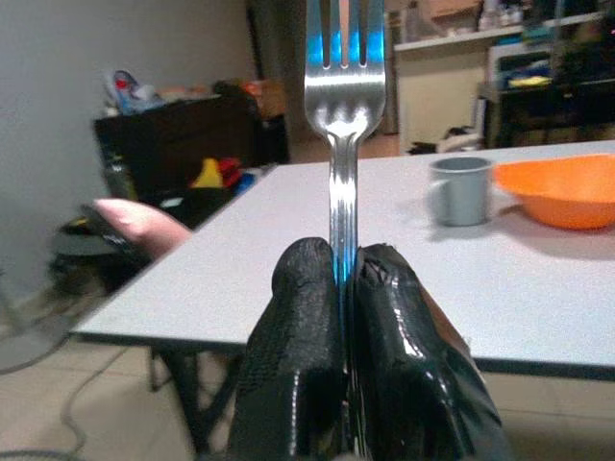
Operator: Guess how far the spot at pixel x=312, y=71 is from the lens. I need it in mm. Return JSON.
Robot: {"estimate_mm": 115}
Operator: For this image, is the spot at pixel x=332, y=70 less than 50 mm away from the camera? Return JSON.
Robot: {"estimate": false}
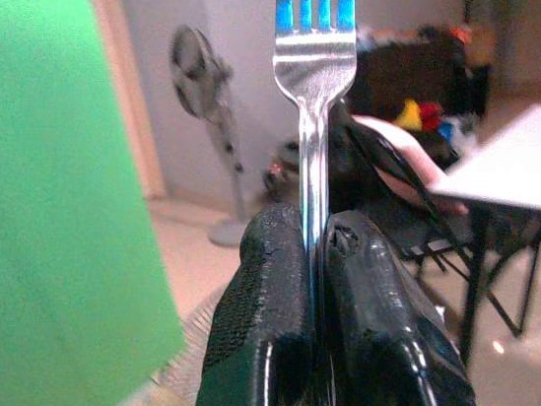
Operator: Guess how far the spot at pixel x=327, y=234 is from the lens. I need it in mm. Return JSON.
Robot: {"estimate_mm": 85}
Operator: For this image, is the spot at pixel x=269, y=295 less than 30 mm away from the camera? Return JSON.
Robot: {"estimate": false}
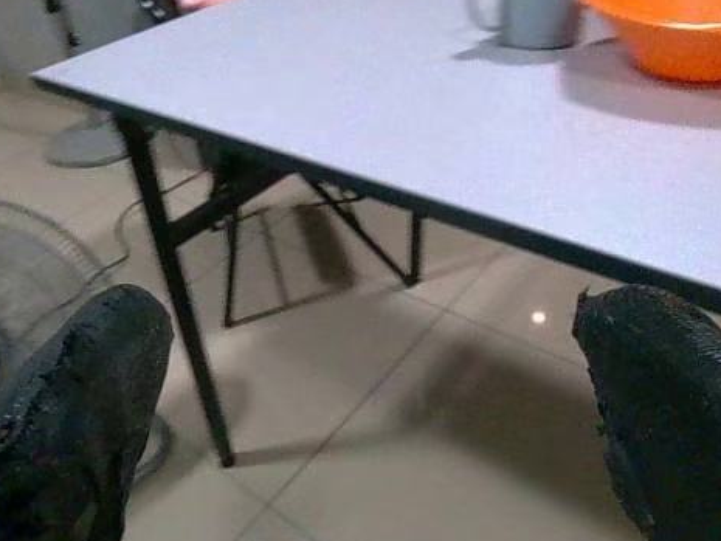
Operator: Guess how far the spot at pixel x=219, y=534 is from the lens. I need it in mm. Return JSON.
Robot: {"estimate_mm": 936}
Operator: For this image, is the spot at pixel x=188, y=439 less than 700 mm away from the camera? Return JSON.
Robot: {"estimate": false}
